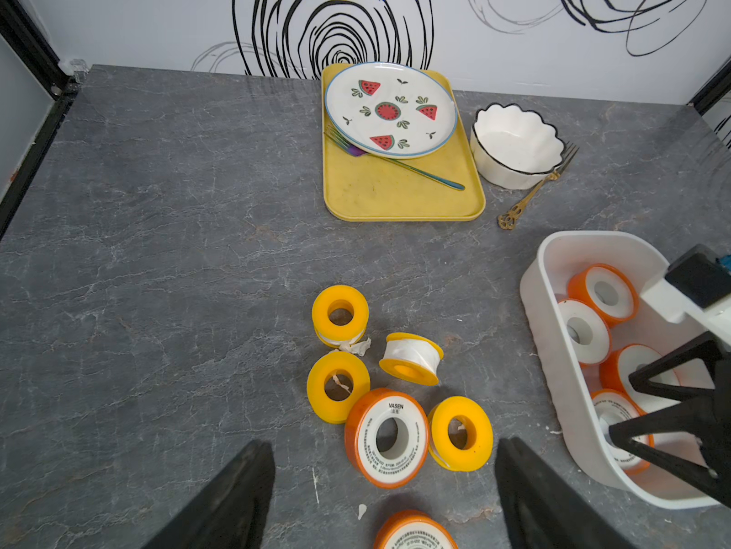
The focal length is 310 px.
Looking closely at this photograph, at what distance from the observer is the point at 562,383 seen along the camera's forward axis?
0.288 meters

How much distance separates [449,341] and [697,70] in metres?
0.763

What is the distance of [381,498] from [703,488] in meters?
0.234

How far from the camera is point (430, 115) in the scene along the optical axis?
491mm

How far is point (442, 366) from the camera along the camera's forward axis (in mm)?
322

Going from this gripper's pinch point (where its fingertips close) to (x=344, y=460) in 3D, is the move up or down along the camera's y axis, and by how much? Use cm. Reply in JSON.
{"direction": "down", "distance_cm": 10.7}

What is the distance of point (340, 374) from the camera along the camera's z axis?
30.8 cm

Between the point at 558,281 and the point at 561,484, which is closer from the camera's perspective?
the point at 561,484

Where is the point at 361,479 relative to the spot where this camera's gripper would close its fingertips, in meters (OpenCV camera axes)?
(-0.009, 0.120, 0.179)

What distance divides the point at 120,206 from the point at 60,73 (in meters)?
0.289

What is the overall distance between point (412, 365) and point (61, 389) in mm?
315

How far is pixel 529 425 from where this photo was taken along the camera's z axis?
0.302m

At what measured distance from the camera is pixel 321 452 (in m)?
0.280

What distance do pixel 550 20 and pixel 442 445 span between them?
632 millimetres

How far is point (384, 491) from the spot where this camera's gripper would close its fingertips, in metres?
0.218

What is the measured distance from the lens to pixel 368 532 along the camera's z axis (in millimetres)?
257

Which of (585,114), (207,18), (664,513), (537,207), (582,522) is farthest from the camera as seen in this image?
(585,114)

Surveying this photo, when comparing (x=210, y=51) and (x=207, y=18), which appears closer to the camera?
(x=207, y=18)

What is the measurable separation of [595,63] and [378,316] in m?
0.623

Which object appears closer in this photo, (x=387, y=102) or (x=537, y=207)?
(x=537, y=207)

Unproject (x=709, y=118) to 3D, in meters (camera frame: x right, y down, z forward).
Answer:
(0.745, -0.315, 0.620)

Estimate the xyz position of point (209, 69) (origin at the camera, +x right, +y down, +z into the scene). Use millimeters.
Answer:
(-253, -313, 520)

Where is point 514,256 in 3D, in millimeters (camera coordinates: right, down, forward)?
(198, -22, 394)

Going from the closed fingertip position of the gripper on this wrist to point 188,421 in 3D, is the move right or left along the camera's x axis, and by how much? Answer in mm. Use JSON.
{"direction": "left", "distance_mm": 164}

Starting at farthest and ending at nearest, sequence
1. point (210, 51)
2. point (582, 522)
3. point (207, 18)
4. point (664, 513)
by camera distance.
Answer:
point (210, 51) → point (207, 18) → point (664, 513) → point (582, 522)

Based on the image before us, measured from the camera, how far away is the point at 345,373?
0.297m

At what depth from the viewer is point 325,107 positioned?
1.549 feet
